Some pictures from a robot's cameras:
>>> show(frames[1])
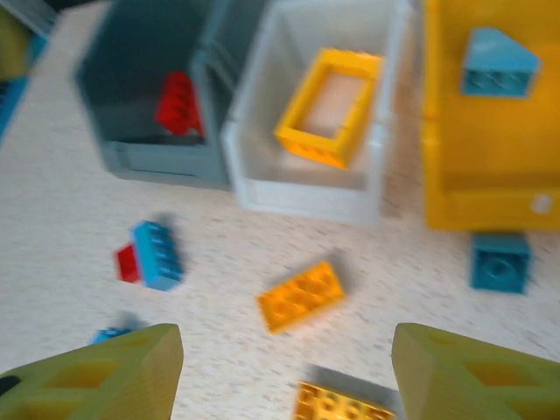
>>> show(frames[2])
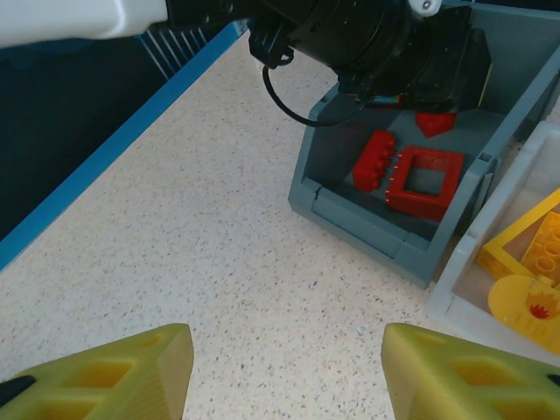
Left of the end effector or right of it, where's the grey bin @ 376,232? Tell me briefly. Right, no doubt.
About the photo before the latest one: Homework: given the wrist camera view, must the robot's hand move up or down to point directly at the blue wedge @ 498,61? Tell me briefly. Shift up.
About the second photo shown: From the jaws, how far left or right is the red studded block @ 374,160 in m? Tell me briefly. 0.096 metres to the right or so.
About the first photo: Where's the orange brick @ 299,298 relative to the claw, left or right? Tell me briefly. My answer: right.
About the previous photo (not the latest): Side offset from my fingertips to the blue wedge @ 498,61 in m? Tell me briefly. Should be 0.156 metres to the right.
